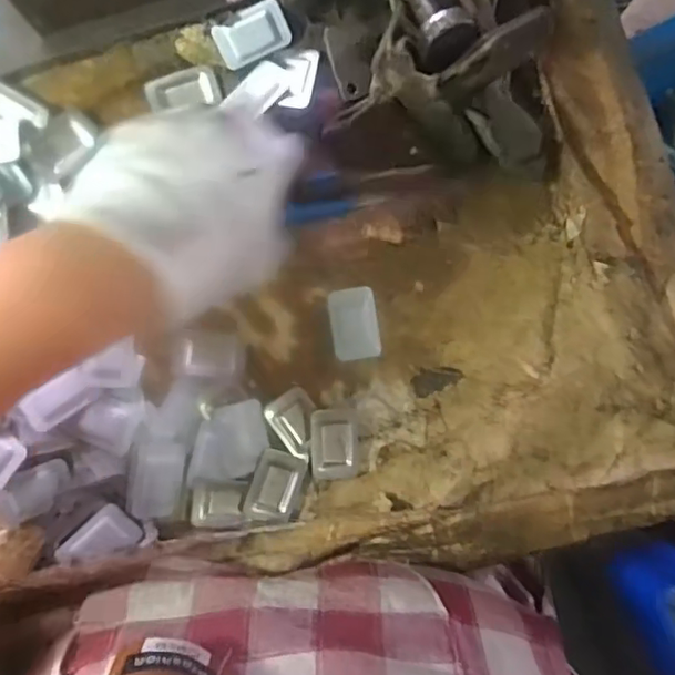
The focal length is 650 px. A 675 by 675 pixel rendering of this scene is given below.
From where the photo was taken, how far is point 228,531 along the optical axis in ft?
1.18

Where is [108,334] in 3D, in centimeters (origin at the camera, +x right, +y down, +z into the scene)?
(-9.4, -0.1, 27.2)

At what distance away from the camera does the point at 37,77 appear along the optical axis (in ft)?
1.17

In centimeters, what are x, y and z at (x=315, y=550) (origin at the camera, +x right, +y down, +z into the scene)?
(-1.2, 11.3, 34.9)

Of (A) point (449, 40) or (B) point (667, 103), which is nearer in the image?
(A) point (449, 40)

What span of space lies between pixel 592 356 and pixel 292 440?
0.18 m

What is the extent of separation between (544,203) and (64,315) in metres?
0.27

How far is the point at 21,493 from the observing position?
1.166 feet

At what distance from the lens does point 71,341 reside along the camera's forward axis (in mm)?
264

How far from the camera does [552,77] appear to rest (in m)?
0.36

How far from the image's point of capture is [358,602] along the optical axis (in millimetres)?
293

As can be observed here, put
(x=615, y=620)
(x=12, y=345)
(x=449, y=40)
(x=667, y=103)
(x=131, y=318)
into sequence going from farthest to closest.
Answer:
(x=615, y=620), (x=667, y=103), (x=449, y=40), (x=131, y=318), (x=12, y=345)

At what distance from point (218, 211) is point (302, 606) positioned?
17.4cm

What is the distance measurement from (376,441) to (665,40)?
1.234ft

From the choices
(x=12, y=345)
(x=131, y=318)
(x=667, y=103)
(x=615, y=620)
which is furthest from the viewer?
(x=615, y=620)

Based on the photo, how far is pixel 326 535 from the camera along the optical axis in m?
0.35

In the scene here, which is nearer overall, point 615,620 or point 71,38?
point 71,38

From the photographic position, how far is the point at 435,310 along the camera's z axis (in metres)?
0.38

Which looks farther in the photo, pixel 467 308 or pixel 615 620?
pixel 615 620

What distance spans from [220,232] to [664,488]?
26.3 cm

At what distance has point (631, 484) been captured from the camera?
13.31 inches

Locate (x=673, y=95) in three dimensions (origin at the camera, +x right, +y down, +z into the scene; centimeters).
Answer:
(29.3, -21.1, 55.7)

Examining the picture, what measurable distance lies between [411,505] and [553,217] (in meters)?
0.18
